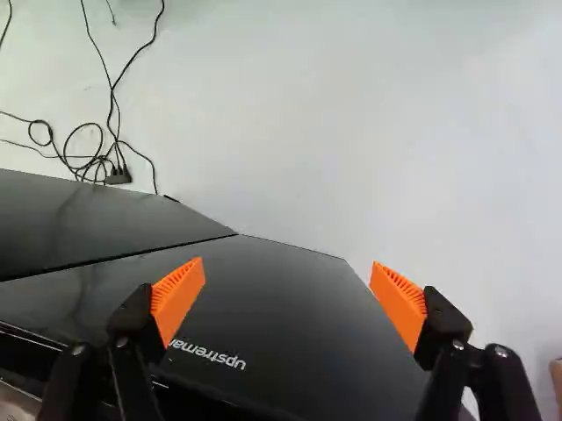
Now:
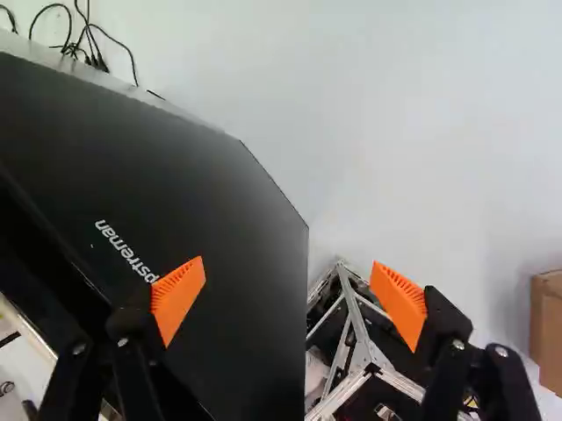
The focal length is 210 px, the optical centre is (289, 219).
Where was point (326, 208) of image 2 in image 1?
hidden
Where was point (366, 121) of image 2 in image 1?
[358, 215]
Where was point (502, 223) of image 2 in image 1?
[508, 305]
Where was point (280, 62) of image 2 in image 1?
[279, 170]
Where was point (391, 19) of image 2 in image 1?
[370, 134]
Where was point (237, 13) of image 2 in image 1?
[243, 134]
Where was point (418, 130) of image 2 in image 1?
[407, 221]
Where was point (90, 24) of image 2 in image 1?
[118, 140]
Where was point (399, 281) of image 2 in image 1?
on the gripper
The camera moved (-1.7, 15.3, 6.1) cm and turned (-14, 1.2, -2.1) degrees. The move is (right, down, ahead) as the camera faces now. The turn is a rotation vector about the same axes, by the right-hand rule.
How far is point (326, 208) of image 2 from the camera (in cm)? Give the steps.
Same point in image 1: hidden, so can't triangulate
Estimated depth ~ 88.0 cm
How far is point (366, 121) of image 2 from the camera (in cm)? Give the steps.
Same point in image 1: (358, 215)
Lens distortion: small
Without the rotation = (358, 215) rotated by (14, -1.2, 2.1) degrees = (356, 165)
Disparity in y = 165 - 121 = 44 px
Pixels from centre = 165 - 219 = -54 px
Depth = (focal length * move down - pixels from centre * move ahead) / disparity = (210 * 15.3 - (-54) * 6.1) / 44 = (3213 - (-329.4)) / 44 = 3542.4 / 44 = 80.5 cm
